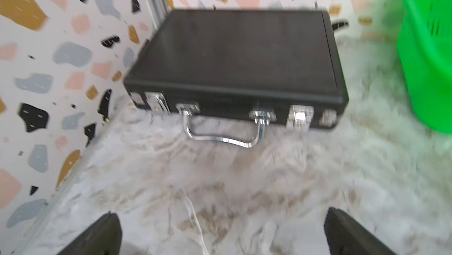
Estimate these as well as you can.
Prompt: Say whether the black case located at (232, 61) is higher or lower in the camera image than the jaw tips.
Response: higher

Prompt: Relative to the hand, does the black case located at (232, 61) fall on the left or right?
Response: right

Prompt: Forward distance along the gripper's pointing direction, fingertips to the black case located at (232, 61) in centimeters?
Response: 22.8

